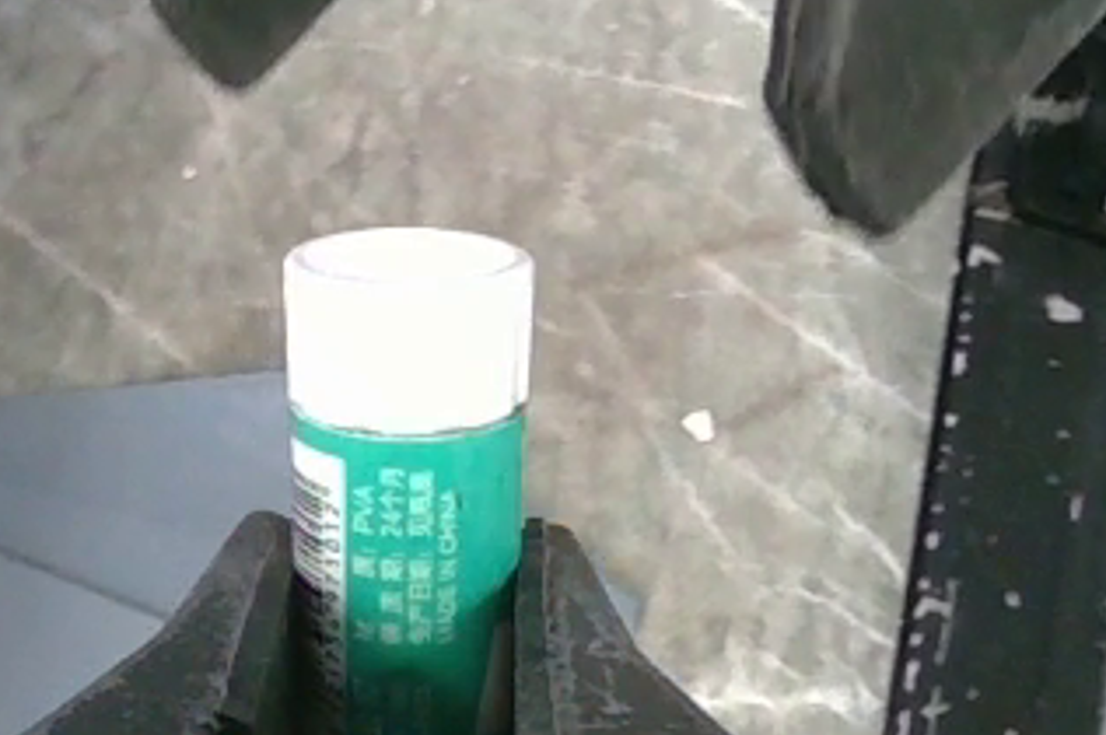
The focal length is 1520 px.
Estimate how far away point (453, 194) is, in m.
0.497
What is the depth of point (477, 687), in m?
0.124
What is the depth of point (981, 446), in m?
0.483
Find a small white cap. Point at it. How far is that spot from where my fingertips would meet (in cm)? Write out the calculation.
Where the fingertips would meet: at (427, 548), depth ≈ 14.9 cm
Small white cap: at (404, 292), depth ≈ 11.2 cm
Forward = object depth − fingertip depth = 11.2 − 14.9 = -3.7 cm
Right of the fingertips ≈ 0.0 cm
Down from the fingertips ≈ -2.3 cm
Distance = √(forward² + right² + down²) = √((-3.7)² + 0.0² + (-2.3)²) = 4.4 cm
